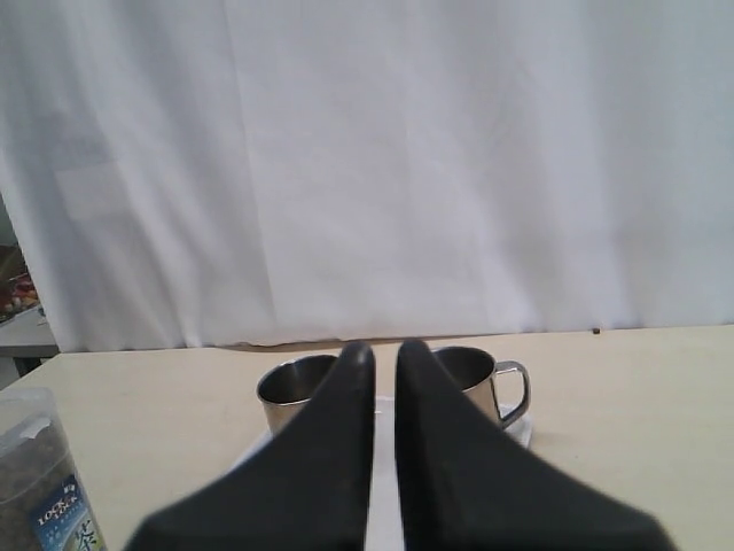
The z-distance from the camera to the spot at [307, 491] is 6.2 cm.
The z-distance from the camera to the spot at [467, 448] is 7.5 cm.
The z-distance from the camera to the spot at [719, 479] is 41.4 cm.
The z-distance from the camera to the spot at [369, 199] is 68.1 cm.
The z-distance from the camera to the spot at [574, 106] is 59.1 cm.
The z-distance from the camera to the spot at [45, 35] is 73.4 cm.
